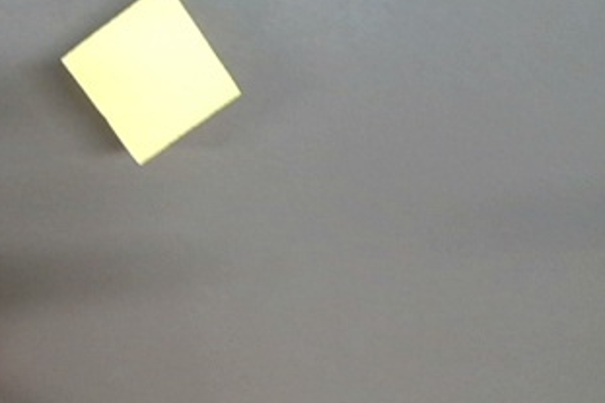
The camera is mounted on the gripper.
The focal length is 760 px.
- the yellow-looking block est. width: 5.8 cm
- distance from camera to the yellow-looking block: 35.2 cm
